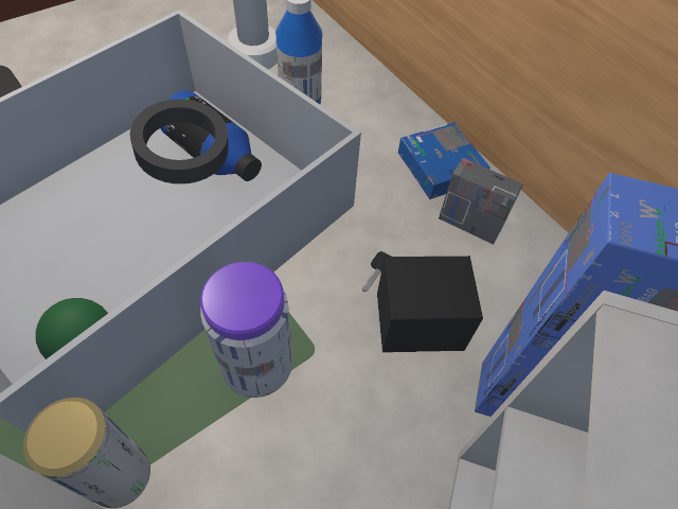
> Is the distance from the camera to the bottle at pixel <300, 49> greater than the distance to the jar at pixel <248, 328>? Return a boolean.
true
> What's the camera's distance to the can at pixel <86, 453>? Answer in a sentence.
The can at pixel <86, 453> has a depth from the camera of 0.360 metres.
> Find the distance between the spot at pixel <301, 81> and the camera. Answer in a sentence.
From where the picture was taken, the spot at pixel <301, 81> is about 0.699 metres away.
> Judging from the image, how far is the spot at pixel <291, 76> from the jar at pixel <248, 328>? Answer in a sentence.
The straight-line distance between the spot at pixel <291, 76> and the jar at pixel <248, 328> is 0.404 metres.
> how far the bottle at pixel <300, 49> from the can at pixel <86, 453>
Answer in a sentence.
distance from the bottle at pixel <300, 49> to the can at pixel <86, 453> is roughly 0.501 metres
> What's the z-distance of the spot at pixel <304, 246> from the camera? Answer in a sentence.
The spot at pixel <304, 246> has a depth from the camera of 0.621 metres.
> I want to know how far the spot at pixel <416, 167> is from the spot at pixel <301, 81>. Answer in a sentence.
Measured in 3D, the distance from the spot at pixel <416, 167> to the spot at pixel <301, 81> is 0.188 metres.
